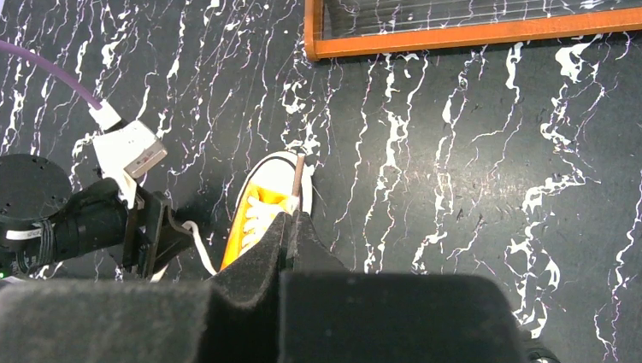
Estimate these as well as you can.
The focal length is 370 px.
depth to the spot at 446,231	40.1 cm.
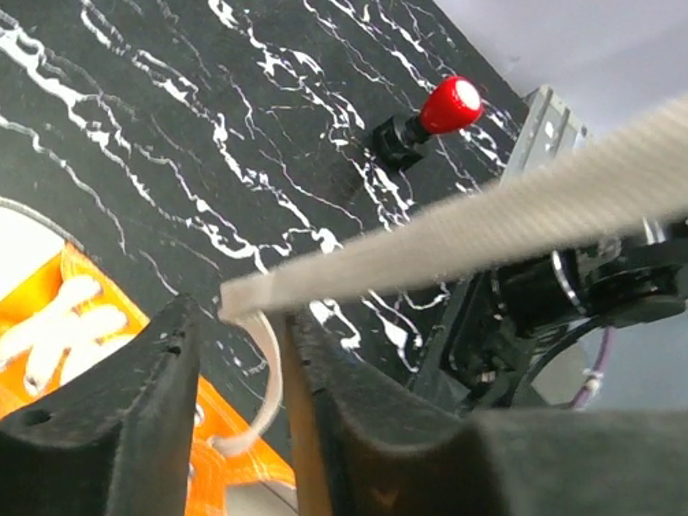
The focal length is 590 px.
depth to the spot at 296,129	41.6 cm.
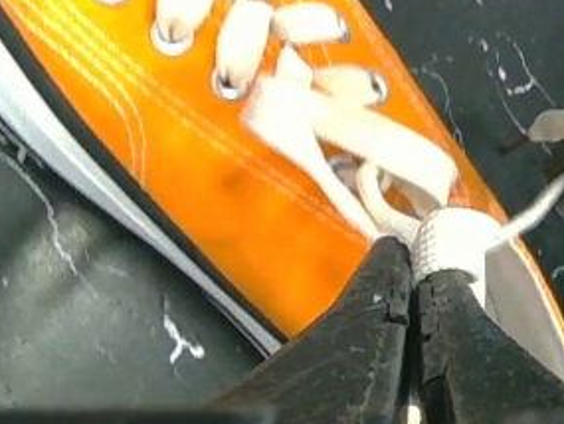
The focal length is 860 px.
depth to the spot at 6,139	21.8 cm.
